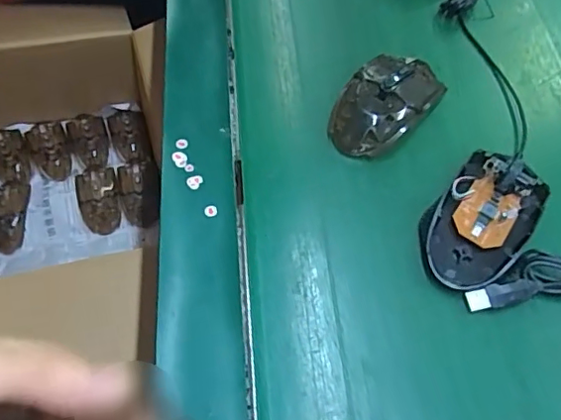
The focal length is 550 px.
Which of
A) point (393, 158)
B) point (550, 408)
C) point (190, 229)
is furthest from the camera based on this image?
point (393, 158)

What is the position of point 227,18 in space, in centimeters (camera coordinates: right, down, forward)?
(-4.5, -16.4, 47.0)

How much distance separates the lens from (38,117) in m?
0.895

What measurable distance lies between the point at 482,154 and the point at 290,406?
0.727 feet

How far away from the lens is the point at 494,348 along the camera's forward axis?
1.067 ft

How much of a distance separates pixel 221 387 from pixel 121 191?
0.586 metres

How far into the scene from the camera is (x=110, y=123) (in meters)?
0.923

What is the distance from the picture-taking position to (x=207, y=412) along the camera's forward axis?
29.8 centimetres

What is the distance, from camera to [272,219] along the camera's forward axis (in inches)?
14.69

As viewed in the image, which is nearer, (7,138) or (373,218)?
(373,218)

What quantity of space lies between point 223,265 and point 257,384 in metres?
0.076

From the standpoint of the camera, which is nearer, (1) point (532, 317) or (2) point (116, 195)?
(1) point (532, 317)

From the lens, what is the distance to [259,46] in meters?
0.457

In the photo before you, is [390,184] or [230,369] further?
[390,184]

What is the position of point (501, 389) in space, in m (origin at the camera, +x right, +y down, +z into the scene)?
(0.125, 0.102, 0.313)

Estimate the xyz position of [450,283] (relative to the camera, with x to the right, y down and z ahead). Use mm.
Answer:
(107, 46, 345)

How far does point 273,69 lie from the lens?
1.449 feet

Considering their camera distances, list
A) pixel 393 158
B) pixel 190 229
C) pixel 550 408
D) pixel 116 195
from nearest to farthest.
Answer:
pixel 550 408 → pixel 190 229 → pixel 393 158 → pixel 116 195

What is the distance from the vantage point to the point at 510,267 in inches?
13.38

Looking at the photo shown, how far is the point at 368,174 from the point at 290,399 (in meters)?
0.167

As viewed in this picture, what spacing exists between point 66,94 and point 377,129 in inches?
25.38

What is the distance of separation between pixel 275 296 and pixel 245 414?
0.071 meters

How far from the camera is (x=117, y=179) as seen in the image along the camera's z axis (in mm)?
856
